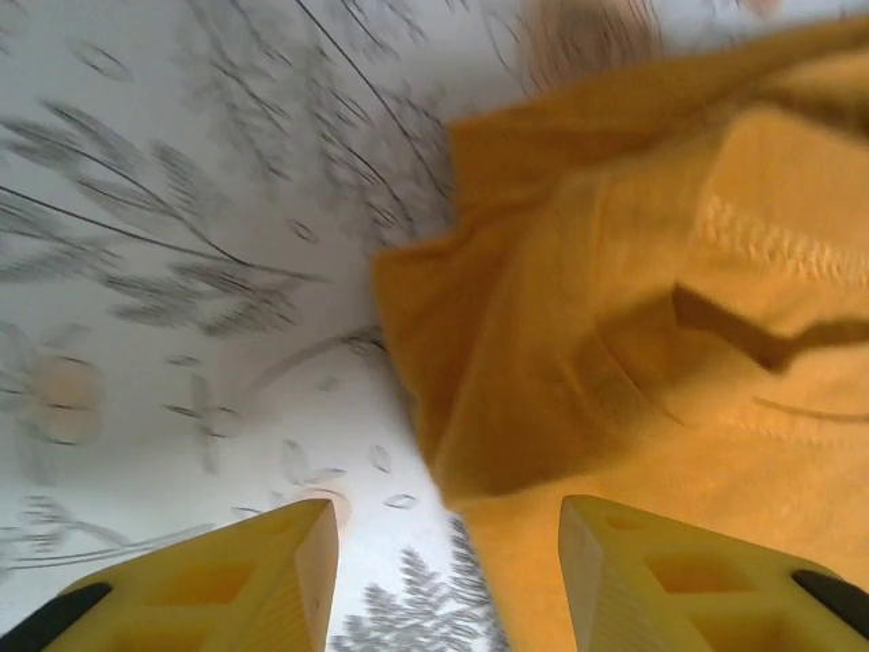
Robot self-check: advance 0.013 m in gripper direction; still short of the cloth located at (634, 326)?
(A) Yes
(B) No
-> A
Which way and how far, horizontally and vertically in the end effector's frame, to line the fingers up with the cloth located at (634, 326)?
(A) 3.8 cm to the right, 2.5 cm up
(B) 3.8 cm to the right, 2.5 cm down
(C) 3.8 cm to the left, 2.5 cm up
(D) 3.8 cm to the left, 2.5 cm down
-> A
